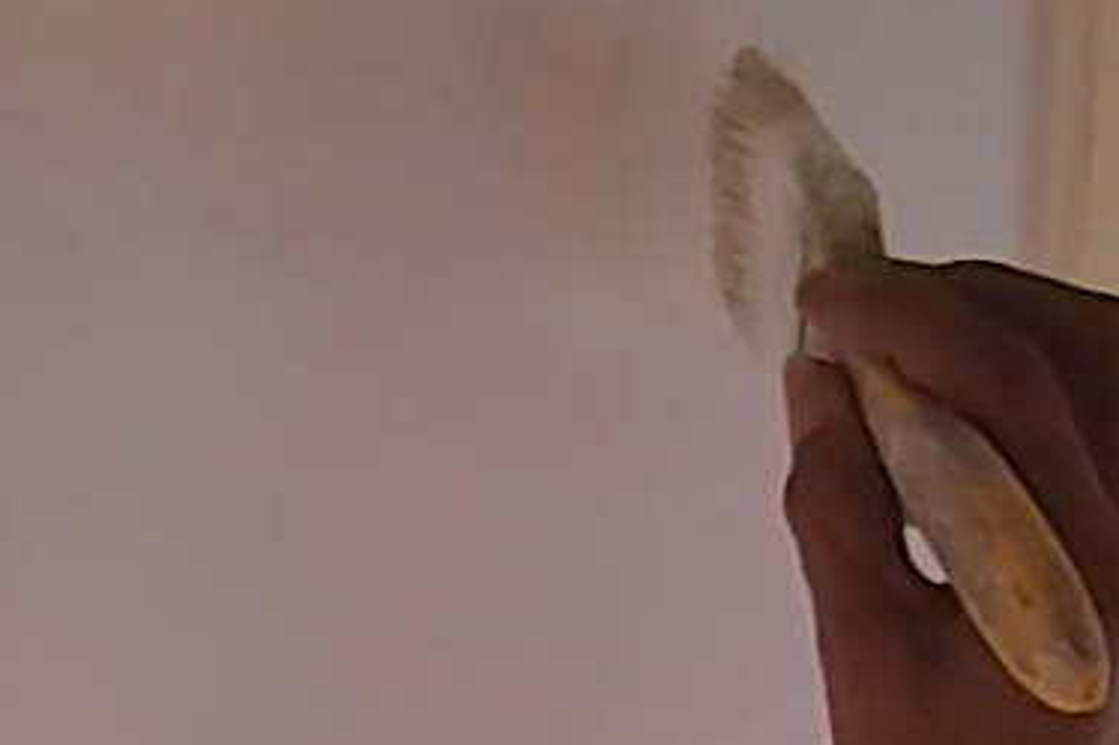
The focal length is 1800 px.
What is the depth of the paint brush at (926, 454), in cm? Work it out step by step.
Edges: (738, 48), (1090, 714)
True size parallel to the image plane ~ 14.7 cm
Apparent size = sqrt((1090 - 738)**2 + (714 - 48)**2) = 753 px
Distance from the camera = focal length * true size / apparent size = 1800 * 14.7 / 753 = 35.1 cm
